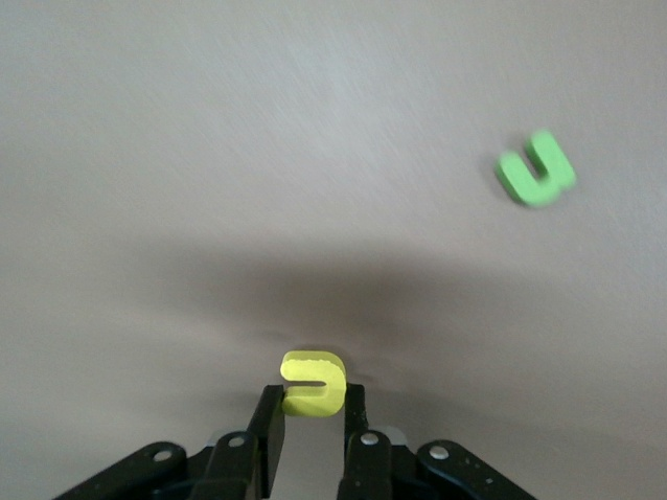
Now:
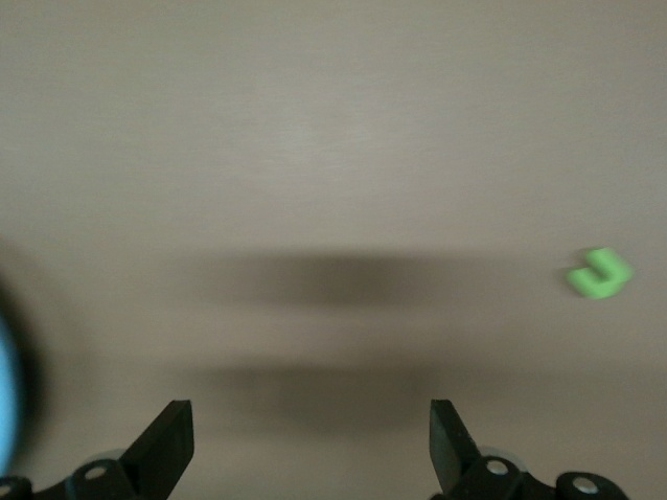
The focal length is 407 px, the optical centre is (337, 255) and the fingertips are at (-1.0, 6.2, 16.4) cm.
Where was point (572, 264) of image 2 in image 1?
[509, 151]
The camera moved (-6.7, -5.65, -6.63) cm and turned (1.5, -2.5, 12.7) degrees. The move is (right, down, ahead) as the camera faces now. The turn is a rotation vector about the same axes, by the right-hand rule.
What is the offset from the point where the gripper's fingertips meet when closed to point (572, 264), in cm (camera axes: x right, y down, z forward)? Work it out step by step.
Match in image 1: (509, 151)
Lens distortion: small
With the camera's turn undone = (509, 151) rotated by (-1.5, 2.5, -12.7) degrees = (502, 123)
Disparity in y = 123 − 264 = -141 px
Pixels from centre = 123 − 255 = -132 px
Depth = (focal length × move down − pixels from centre × move ahead) / disparity = (407 × (-5.65) − (-132) × (-6.63)) / (-141) = (-2299.55 − 875.16) / (-141) = -3174.71 / (-141) = 22.5 cm
Right of the camera ≈ 13.1 cm
Down from the camera ≈ 0.5 cm
Offset = (right, down, depth) − fingertips = (13.1, 0.5, 22.5) − (-1.0, 6.2, 16.4) = (14.1, -5.7, 6.1) cm
If I closed now, would that point be between the fingertips? no
